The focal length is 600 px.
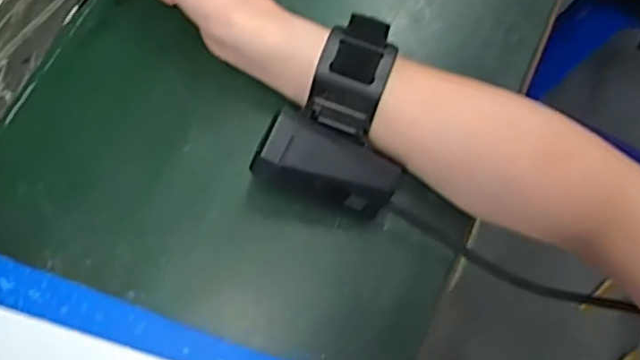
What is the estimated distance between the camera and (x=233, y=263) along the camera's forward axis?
1.039 feet

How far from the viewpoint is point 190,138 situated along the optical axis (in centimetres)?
33.3

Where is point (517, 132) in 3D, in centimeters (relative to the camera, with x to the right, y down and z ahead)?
(9.7, -2.3, 30.2)

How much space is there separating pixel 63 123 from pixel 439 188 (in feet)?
0.69

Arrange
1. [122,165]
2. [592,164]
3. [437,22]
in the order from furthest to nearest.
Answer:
[437,22]
[122,165]
[592,164]

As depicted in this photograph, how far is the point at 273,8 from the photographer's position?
30.6cm

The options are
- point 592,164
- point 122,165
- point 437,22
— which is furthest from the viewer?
point 437,22

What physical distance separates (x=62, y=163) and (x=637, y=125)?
4.395 ft

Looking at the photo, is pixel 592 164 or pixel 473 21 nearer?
pixel 592 164

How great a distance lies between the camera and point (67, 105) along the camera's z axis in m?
0.33

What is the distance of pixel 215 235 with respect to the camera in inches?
12.66

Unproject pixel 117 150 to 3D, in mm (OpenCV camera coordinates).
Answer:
(-113, -16, 331)

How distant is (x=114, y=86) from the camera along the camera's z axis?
0.34m

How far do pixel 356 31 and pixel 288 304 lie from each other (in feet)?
0.47

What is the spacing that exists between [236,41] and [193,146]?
65 millimetres

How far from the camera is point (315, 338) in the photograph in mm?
308

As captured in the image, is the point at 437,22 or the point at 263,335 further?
the point at 437,22

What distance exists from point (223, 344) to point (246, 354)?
1.3 centimetres

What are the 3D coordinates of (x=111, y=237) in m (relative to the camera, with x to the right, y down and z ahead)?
(-0.111, 0.031, 0.316)

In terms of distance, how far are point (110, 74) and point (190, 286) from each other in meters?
0.13

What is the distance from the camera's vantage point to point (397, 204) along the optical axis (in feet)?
1.04

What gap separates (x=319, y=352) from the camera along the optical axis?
1.004 feet

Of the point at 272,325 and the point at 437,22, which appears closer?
the point at 272,325
